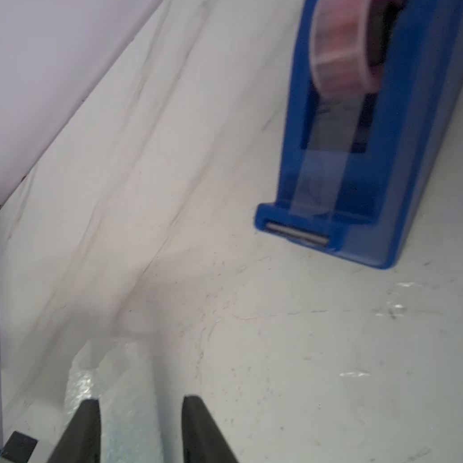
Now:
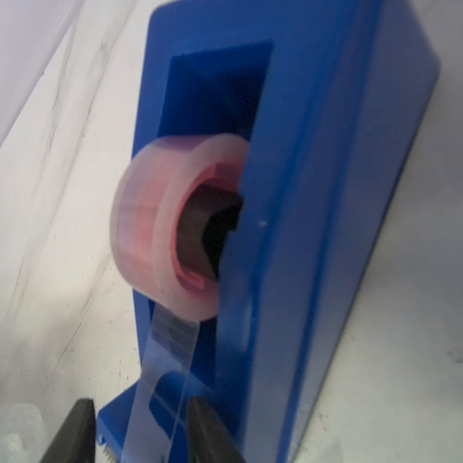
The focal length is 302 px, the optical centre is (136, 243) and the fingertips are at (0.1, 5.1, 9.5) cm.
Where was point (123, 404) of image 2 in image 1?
[288, 182]
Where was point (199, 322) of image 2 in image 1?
[364, 97]
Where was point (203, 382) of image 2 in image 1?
[357, 153]
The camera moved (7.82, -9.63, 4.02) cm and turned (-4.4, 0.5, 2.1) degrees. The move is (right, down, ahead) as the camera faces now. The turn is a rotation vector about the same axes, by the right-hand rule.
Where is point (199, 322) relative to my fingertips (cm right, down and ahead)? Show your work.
Match in image 1: (364, 97)
Lens distortion: small
With the camera's turn undone = (364, 97) rotated by (4.4, -0.5, -2.1) degrees = (363, 60)
Shift in y = 60 - 322 = -262 px
Pixels from centre = 60 - 243 = -183 px
Depth = (focal length · move down - pixels from centre · move ahead) / shift = (302 · (-9.63) - (-183) · 4.02) / (-262) = (-2908.26 - (-735.66)) / (-262) = -2172.6 / (-262) = 8.3 cm
Right of the camera ≈ 1.7 cm
Down from the camera ≈ 2.0 cm
Offset = (right, down, depth) - fingertips = (1.7, 2.0, 8.3) - (0.1, 5.1, 9.5) = (1.6, -3.1, -1.2) cm
Between the fingers? no
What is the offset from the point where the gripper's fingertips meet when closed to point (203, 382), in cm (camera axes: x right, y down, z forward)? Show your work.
Match in image 1: (357, 153)
Lens distortion: small
With the camera's turn undone = (357, 153) rotated by (4.4, -0.5, -2.1) degrees = (355, 120)
Shift in y = 120 - 382 = -262 px
Pixels from centre = 120 - 243 = -123 px
Depth = (focal length · move down - pixels from centre · move ahead) / shift = (302 · (-9.63) - (-123) · 4.02) / (-262) = (-2908.26 - (-494.46)) / (-262) = -2413.8 / (-262) = 9.2 cm
Right of the camera ≈ 2.0 cm
Down from the camera ≈ 4.0 cm
Offset = (right, down, depth) - fingertips = (2.0, 4.0, 9.2) - (0.1, 5.1, 9.5) = (1.9, -1.1, -0.3) cm
Between the fingers? maybe
